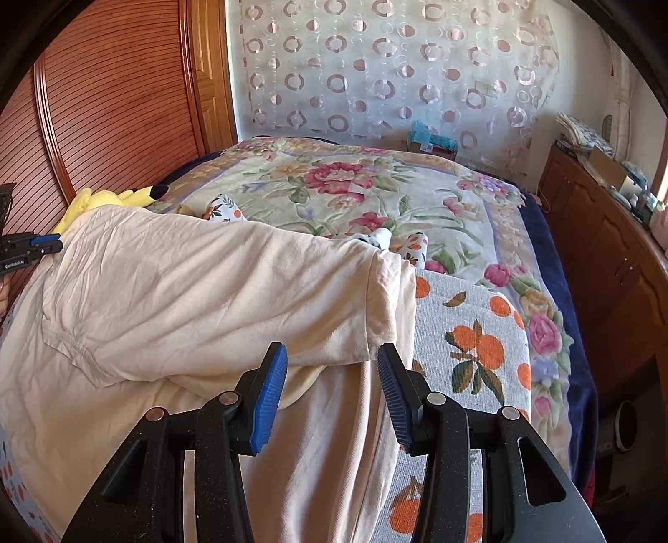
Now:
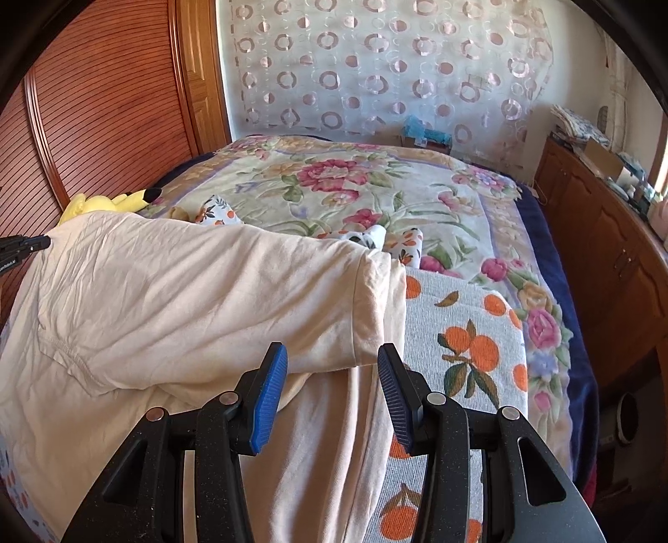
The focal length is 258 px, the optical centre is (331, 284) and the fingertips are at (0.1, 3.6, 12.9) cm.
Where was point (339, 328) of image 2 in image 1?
[353, 323]
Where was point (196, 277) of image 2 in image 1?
[208, 272]
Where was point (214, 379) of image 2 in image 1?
[227, 372]
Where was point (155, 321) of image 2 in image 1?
[166, 314]
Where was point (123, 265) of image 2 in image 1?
[133, 258]
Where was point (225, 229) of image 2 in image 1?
[238, 226]
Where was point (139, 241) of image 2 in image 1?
[149, 235]
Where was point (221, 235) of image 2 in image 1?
[233, 231]
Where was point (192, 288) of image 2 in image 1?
[205, 282]
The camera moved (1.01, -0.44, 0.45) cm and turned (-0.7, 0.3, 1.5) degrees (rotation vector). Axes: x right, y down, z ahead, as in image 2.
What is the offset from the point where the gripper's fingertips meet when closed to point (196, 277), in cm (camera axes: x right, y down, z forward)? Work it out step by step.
Same point in image 1: (208, 272)
Lens distortion: too large to triangulate
Estimated depth ≈ 18.4 cm
Right of the camera ≈ -10.7 cm
Down from the camera ≈ -0.5 cm
From the fingertips = (right, down, depth) - fingertips = (-10.7, -0.5, 18.4) - (0.1, 3.6, 12.9) = (-10.8, -4.1, 5.5) cm
Between the fingers? no
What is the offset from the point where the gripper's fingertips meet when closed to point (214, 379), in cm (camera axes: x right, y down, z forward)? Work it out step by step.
Same point in image 1: (227, 372)
Lens distortion: too large to triangulate
Estimated depth ≈ 14.4 cm
Right of the camera ≈ -7.4 cm
Down from the camera ≈ 6.1 cm
From the fingertips = (right, down, depth) - fingertips = (-7.4, 6.1, 14.4) - (0.1, 3.6, 12.9) = (-7.5, 2.5, 1.5) cm
Between the fingers? no
